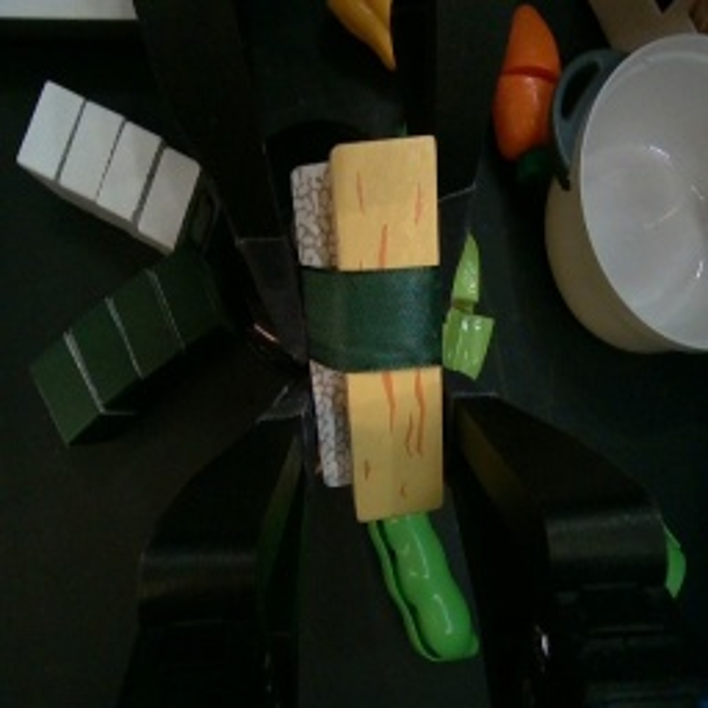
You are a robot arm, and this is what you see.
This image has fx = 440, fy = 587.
Input: How far back from the lens is the surface at (501,277)? Tell me briefly.
Output: It's about 24.6 cm away.
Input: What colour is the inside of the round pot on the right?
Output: White or light grey
Input: At what distance from the camera does the spot at (430,595) appear? Tell me briefly.
Output: About 20.7 cm from the camera.
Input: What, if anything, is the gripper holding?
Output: It is holding a toy piece of sushi with a yellow top and a dark green band around it.
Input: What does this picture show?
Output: A black gripper holds a toy piece of sushi above a dark surface scattered with toy vegetables, white and dark green segmented blocks, and a pot.
